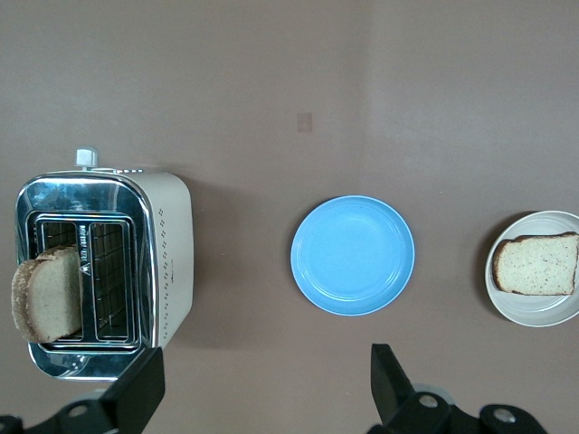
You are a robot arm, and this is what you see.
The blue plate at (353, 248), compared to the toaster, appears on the right side in the image.
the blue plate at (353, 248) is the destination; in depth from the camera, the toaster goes farther
